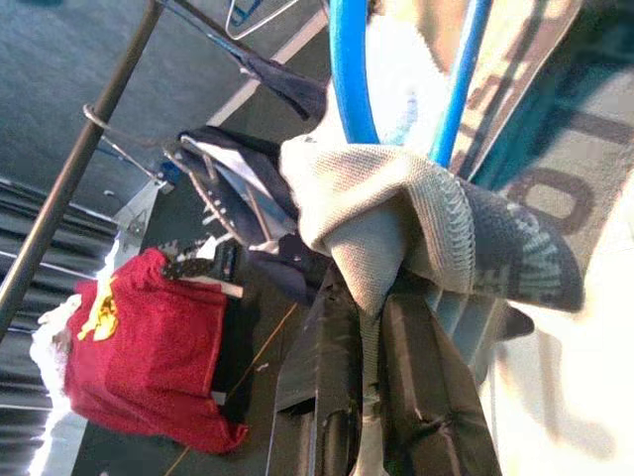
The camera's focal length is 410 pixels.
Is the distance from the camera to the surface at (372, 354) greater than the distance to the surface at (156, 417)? No
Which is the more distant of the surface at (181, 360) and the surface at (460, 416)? The surface at (181, 360)
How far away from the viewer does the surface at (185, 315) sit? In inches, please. About 49.9 inches
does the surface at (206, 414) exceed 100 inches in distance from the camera No
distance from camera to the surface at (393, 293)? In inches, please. About 3.4 inches
